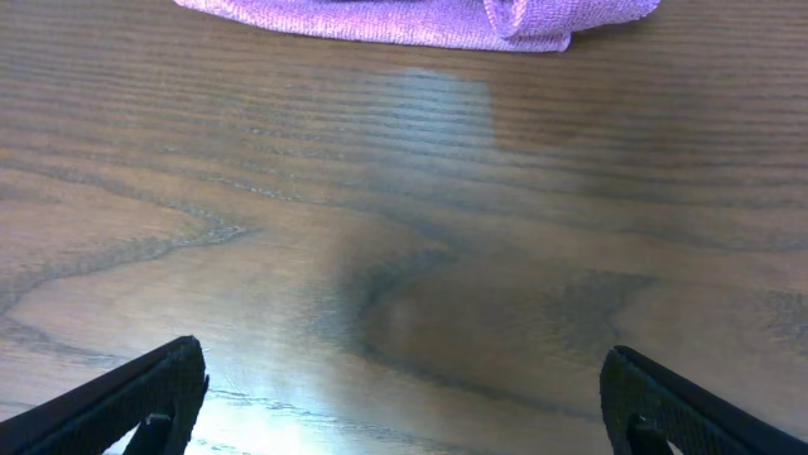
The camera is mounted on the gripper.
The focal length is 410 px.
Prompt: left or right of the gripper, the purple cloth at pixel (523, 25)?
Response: Right, I think.

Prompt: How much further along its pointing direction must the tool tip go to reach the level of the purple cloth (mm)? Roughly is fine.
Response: Still 94mm.

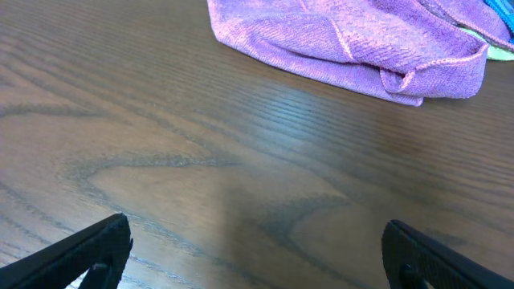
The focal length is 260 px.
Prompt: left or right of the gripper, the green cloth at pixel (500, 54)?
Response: Right, I think.

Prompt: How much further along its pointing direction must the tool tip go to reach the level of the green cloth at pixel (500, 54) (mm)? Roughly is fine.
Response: Still 180mm.

